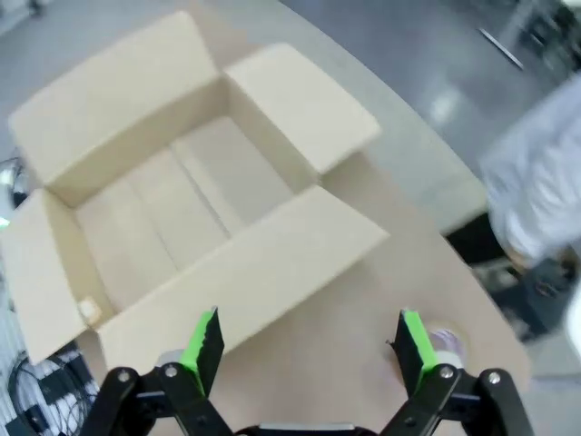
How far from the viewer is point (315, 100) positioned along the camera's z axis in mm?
450

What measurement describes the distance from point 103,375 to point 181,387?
0.45 meters

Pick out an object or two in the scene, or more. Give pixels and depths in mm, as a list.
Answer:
- box (172, 219): 515 mm
- tape roll (448, 343): 407 mm

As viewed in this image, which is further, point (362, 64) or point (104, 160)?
point (362, 64)

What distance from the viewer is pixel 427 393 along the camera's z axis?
81 mm

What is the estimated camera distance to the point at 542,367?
3.229 feet

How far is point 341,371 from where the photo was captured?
41.3cm

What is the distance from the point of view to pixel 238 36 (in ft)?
2.19

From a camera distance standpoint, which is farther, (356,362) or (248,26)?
(248,26)

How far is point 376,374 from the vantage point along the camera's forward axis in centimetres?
40.7

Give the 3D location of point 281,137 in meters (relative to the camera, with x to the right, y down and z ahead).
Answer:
(0.001, -0.127, 0.452)

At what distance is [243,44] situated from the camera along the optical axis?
2.150ft

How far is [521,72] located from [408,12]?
95.6 centimetres

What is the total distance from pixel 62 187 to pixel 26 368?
45.3cm

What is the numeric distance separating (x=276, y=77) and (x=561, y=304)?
0.96m

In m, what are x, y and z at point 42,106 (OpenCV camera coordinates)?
(-0.397, -0.201, 0.418)

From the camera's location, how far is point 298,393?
406 mm
